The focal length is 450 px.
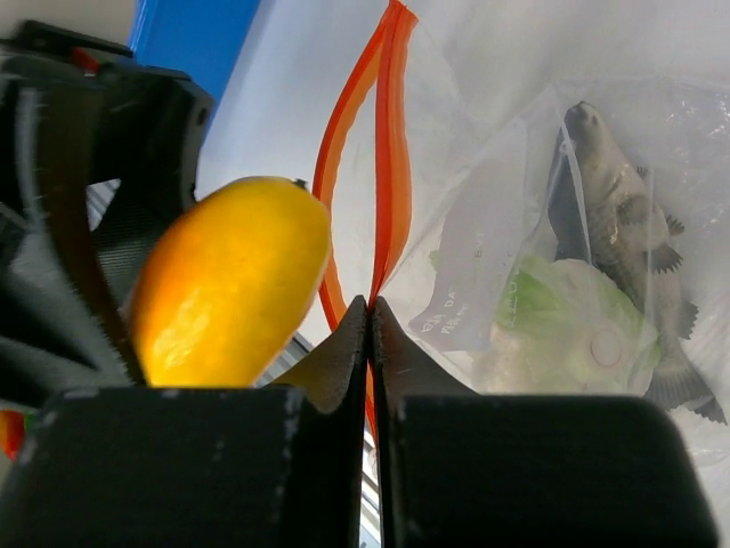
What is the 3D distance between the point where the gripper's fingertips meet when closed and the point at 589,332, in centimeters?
19.9

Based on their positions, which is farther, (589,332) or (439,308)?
(439,308)

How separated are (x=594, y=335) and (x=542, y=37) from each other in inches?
8.58

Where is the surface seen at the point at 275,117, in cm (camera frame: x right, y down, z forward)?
(-11.4, -15.0, 44.8)

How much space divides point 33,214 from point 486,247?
0.937ft

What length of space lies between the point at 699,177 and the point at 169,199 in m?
0.296

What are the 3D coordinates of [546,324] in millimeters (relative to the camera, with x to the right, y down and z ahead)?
(112, 42, 305)

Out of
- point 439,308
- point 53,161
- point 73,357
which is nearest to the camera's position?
point 53,161

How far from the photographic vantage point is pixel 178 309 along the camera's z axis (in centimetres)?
12.8

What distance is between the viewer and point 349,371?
0.098 m

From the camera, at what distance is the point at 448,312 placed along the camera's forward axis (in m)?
0.362

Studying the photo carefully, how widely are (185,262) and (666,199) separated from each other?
0.280 metres

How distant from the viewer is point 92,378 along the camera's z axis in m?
0.140

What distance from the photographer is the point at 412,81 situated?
374mm

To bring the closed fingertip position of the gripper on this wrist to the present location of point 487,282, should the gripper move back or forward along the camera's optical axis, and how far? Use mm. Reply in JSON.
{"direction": "forward", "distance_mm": 186}

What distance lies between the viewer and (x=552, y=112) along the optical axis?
1.022 feet

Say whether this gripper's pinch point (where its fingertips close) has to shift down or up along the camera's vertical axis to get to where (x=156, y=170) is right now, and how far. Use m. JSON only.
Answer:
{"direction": "up", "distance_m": 0.054}

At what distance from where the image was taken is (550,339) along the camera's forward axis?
30.3 cm

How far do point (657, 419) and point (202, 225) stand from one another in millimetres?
136

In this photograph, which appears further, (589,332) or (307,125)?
(307,125)

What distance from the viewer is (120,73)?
13.8 cm

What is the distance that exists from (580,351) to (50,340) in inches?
11.29

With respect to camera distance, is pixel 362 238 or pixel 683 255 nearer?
pixel 683 255

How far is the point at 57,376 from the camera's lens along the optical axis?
140 mm

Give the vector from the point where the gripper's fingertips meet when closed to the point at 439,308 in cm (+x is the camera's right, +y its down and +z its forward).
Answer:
(4.6, 2.1, 21.9)

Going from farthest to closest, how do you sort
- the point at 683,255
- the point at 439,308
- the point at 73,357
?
the point at 439,308 → the point at 683,255 → the point at 73,357

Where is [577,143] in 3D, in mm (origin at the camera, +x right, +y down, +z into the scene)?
(130, -81, 300)
